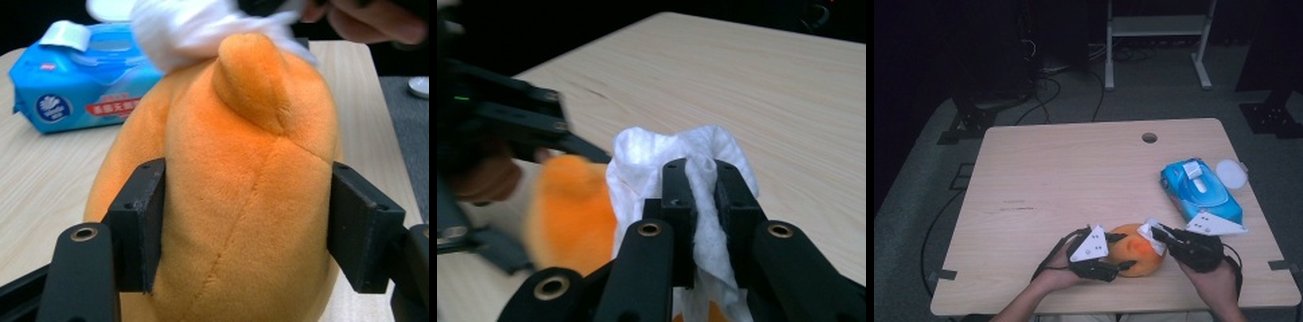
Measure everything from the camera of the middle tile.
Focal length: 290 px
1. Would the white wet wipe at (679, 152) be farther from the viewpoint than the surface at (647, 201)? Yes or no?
yes
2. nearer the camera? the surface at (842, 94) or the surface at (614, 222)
Between the surface at (614, 222) and the surface at (842, 94), the nearer to the camera turns out to be the surface at (614, 222).
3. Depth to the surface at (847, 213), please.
The camera sees the surface at (847, 213) at a depth of 22.4 centimetres.
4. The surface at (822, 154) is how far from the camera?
The photo places the surface at (822, 154) at a depth of 27.7 centimetres.
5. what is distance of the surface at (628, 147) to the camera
From the viewpoint of this photo, the surface at (628, 147) is 12.4 centimetres away.
